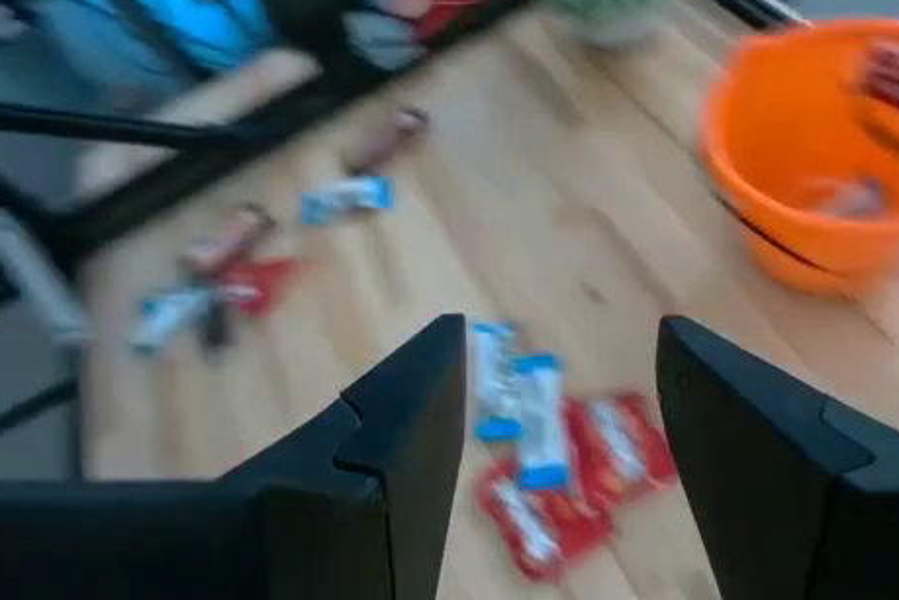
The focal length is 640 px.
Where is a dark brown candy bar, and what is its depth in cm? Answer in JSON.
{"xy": [367, 157], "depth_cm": 64.9}
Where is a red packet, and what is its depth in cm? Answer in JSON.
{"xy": [623, 455], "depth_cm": 41.8}
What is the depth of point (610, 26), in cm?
60.8
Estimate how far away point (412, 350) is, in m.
0.09
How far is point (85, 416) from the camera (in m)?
0.58
